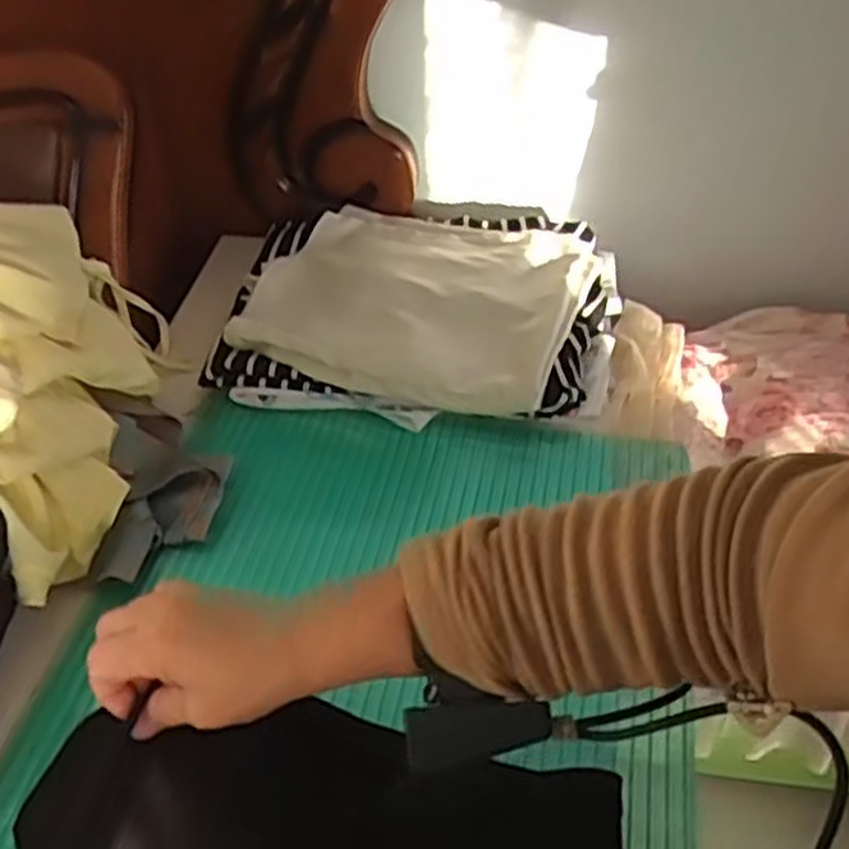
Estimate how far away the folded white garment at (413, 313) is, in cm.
85.0
